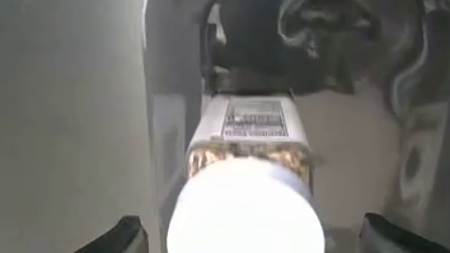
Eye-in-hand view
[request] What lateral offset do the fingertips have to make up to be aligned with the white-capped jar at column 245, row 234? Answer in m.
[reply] 0.001 left
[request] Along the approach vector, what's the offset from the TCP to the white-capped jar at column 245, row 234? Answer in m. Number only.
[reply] 0.007
